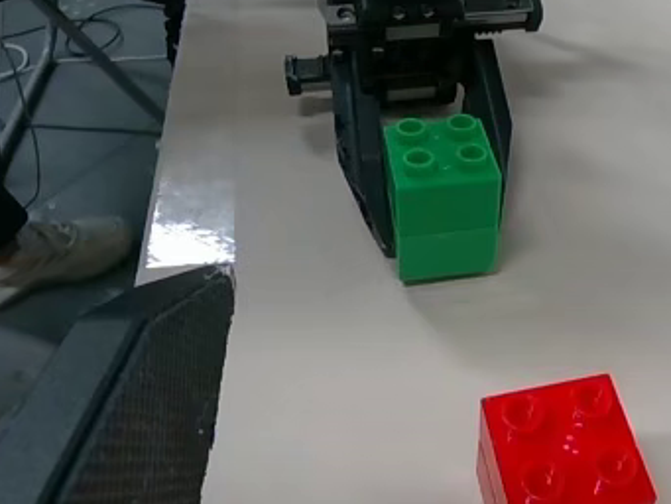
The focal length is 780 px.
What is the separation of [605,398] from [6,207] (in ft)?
3.68

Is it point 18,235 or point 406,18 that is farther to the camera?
point 18,235

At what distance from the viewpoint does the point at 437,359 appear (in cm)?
22.7

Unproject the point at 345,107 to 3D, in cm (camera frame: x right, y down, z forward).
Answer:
(0.4, -4.9, 26.2)

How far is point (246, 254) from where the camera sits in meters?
0.26

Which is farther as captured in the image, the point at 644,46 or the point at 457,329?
the point at 644,46

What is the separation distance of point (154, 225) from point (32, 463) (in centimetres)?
21.8

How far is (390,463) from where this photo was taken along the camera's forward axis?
0.681 ft

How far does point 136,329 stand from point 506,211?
0.20 m

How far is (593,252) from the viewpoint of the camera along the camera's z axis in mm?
245

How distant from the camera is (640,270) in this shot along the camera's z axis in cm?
23.8

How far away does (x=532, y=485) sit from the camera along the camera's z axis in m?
0.16

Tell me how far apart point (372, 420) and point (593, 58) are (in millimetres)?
186

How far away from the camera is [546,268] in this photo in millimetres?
243

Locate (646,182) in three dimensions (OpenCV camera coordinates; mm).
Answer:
(110, -24, 262)

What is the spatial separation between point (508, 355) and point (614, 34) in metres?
0.17

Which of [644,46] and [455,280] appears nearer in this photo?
[455,280]

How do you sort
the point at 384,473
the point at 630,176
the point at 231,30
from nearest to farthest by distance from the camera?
the point at 384,473 < the point at 630,176 < the point at 231,30

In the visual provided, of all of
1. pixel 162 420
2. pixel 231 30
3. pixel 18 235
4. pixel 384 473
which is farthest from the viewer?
pixel 18 235

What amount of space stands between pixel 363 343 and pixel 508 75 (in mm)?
139

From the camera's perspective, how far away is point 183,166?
0.963 feet

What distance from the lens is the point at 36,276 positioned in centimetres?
124.9

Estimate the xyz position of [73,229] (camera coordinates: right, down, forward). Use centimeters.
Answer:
(-40.6, -3.7, 128.9)
